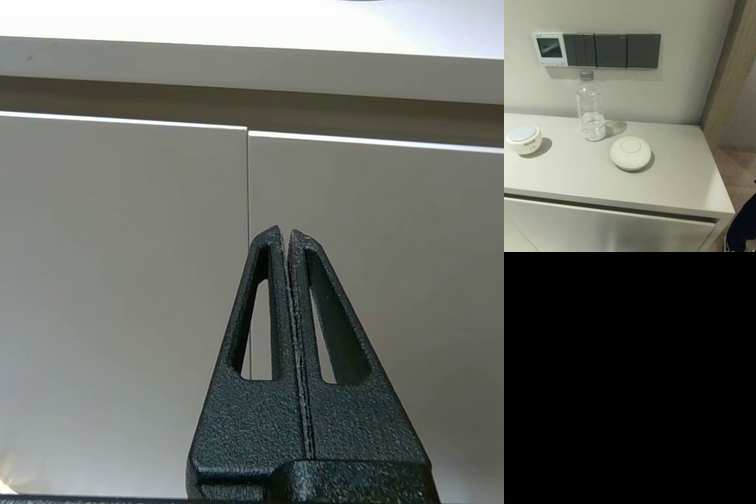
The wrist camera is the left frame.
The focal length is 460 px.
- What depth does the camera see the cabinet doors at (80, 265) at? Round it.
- About 38 cm.
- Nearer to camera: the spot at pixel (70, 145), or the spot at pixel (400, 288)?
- The spot at pixel (70, 145) is in front.
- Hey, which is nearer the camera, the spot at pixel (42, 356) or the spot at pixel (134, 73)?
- The spot at pixel (134, 73).
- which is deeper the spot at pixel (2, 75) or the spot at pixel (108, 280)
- The spot at pixel (108, 280) lies farther out.
